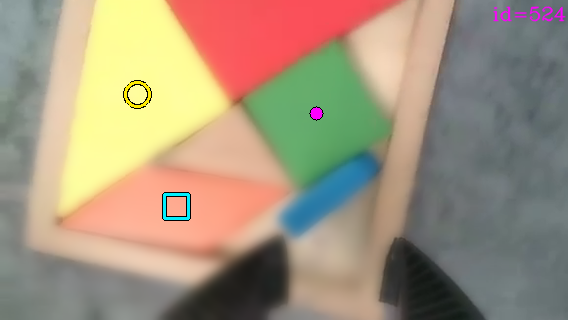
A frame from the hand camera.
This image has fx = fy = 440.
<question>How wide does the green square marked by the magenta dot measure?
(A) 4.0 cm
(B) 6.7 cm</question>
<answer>A</answer>
